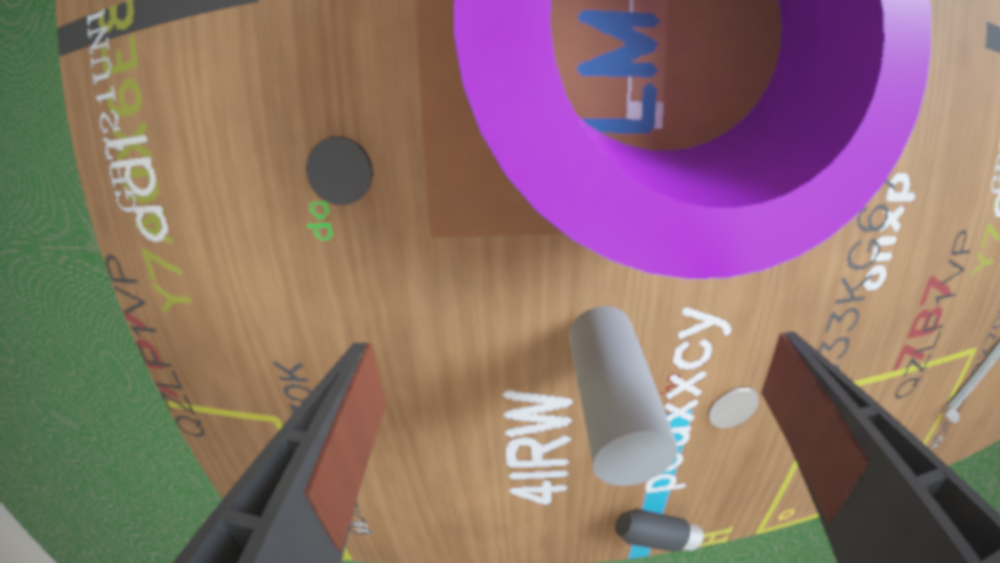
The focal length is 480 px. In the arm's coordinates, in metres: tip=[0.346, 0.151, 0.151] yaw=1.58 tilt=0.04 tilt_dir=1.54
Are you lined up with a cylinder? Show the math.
Cylinder: at (619, 399)
Going straight down, the gripper lands at: (554, 245)
Gap right in the picture ≈ 0.014 m
Gap up in the picture ≈ -0.024 m
Picture right, in the arm's axes = (cos(yaw), sin(yaw)) = (cos(1.58), sin(1.58)) = (-0.009, 1.000)
Picture up, in the arm's axes = (-sin(yaw), cos(yaw)) = (-1.000, -0.009)
Move = gap right × picture right + gap up × picture up = 0.014 × (-0.009, 1.000) + (-0.024) × (-1.000, -0.009) = (0.024, 0.014) m
New position = tip + move = (0.346, 0.151) + (0.024, 0.014) = (0.370, 0.165) m
Length of the move = √(0.024² + 0.014²) = 0.028 m
Lined up (within 0.02 m)? 0.028 ≥ 0.02, so no
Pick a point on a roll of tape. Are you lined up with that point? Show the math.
Roll of tape: at (816, 83)
Going straight down, the gripper lands at: (554, 245)
Gap right in the picture ≈ 0.069 m
Gap up in the picture ≈ 0.055 m
Picture right, in the arm's axes = (cos(yaw), sin(yaw)) = (cos(1.58), sin(1.58)) = (-0.009, 1.000)
Picture up, in the arm's axes = (-sin(yaw), cos(yaw)) = (-1.000, -0.009)
Move = gap right × picture right + gap up × picture up = 0.069 × (-0.009, 1.000) + 0.055 × (-1.000, -0.009) = (-0.056, 0.069) m
New position = tip + move = (0.346, 0.151) + (-0.056, 0.069) = (0.290, 0.220) m
Length of the move = √((-0.056)² + 0.069²) = 0.089 m
Lined up (within 0.02 m)? 0.089 ≥ 0.02, so no
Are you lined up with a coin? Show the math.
Coin: at (338, 171)
Going straight down, the gripper lands at: (554, 245)
Gap right in the picture ≈ -0.065 m
Gap up in the picture ≈ 0.027 m
Picture right, in the arm's axes = (cos(yaw), sin(yaw)) = (cos(1.58), sin(1.58)) = (-0.009, 1.000)
Picture up, in the arm's axes = (-sin(yaw), cos(yaw)) = (-1.000, -0.009)
Move = gap right × picture right + gap up × picture up = -0.065 × (-0.009, 1.000) + 0.027 × (-1.000, -0.009) = (-0.026, -0.065) m
New position = tip + move = (0.346, 0.151) + (-0.026, -0.065) = (0.320, 0.086) m
Length of the move = √((-0.026)² + (-0.065)²) = 0.070 m
Lined up (within 0.02 m)? 0.070 ≥ 0.02, so no
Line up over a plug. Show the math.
Plug: at (657, 531)
Going straight down, the gripper lands at: (554, 245)
Gap right in the picture ≈ 0.052 m
Gap up in the picture ≈ -0.150 m
Picture right, in the arm's axes = (cos(yaw), sin(yaw)) = (cos(1.58), sin(1.58)) = (-0.009, 1.000)
Picture up, in the arm's axes = (-sin(yaw), cos(yaw)) = (-1.000, -0.009)
Move = gap right × picture right + gap up × picture up = 0.052 × (-0.009, 1.000) + (-0.150) × (-1.000, -0.009) = (0.150, 0.053) m
New position = tip + move = (0.346, 0.151) + (0.150, 0.053) = (0.496, 0.204) m
Length of the move = √(0.150² + 0.053²) = 0.159 m
Lined up before the move (within 0.02 m)? 0.159 ≥ 0.02, so no
